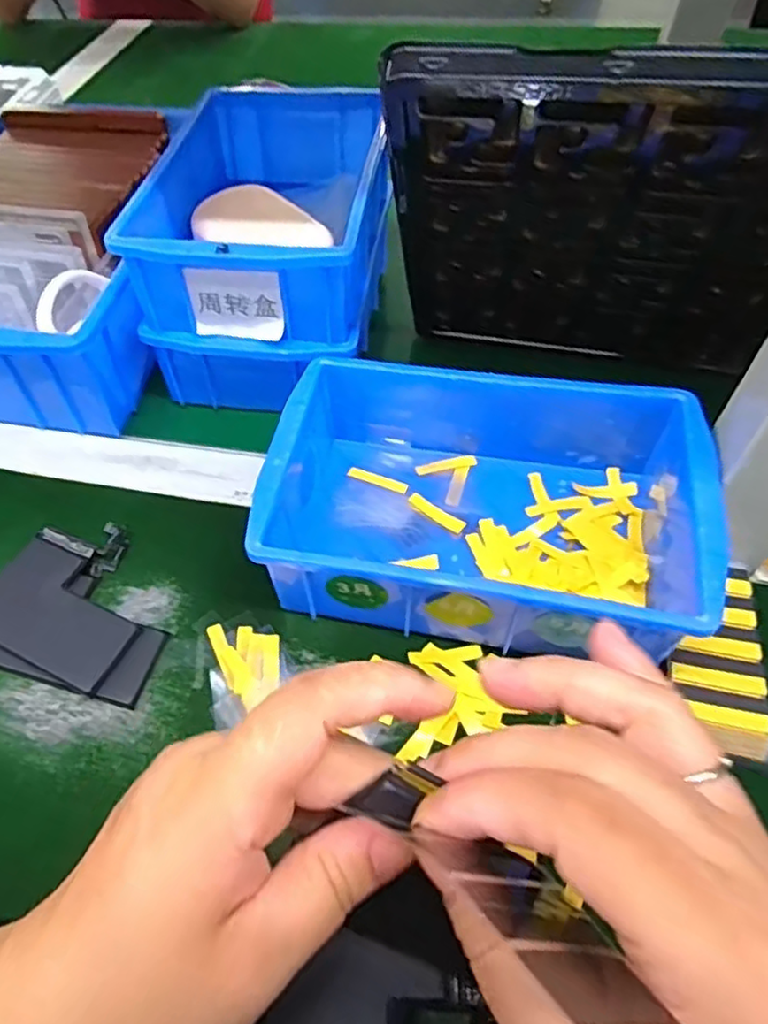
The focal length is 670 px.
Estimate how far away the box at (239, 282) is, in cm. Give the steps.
Opposite edges: (105, 238), (385, 236)
Physical size ≈ 17.5 cm
Size in pixels = √((385 - 105)² + (238 - 236)²) = 280 px
Distance = focal length × physical size / size in pixels = 670 × 17.5 / 280 = 41.9 cm
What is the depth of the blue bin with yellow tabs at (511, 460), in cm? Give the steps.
Opposite edges: (253, 491), (730, 537)
Physical size ≈ 24.2 cm
Size in pixels = √((730 - 253)² + (537 - 491)²) = 479 px
Distance = focal length × physical size / size in pixels = 670 × 24.2 / 479 = 33.8 cm
